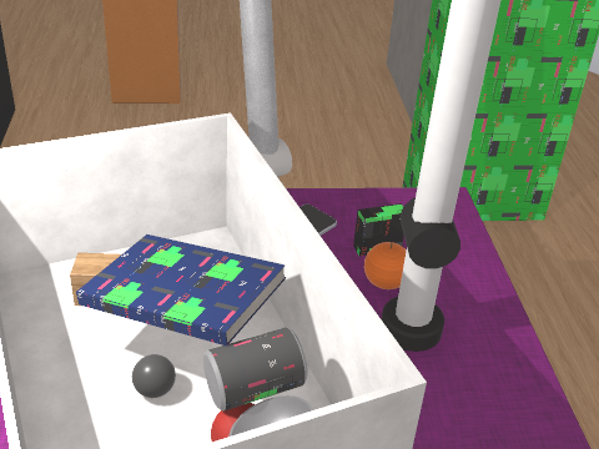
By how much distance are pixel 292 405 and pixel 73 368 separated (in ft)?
1.123

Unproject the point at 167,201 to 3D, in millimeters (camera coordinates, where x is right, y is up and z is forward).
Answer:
(-215, 38, 1282)

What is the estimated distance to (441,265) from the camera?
1059 millimetres

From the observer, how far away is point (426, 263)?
3.467ft

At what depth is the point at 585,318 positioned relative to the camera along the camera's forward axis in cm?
221.9

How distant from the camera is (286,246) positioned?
1.098 m

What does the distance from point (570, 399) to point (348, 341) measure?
4.032ft

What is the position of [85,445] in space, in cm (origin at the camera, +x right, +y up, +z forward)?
(-26.6, -27.5, 98.6)

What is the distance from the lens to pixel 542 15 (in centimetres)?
214.8

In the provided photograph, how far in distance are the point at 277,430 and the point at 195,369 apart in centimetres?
36.4

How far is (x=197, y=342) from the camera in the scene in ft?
3.733

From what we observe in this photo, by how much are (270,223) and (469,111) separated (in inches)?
13.76

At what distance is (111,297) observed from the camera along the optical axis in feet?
3.307

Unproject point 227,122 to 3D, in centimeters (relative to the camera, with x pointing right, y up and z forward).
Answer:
(-11.3, 16.0, 123.6)

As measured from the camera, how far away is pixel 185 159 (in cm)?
124.8

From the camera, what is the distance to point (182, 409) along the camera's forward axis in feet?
3.409
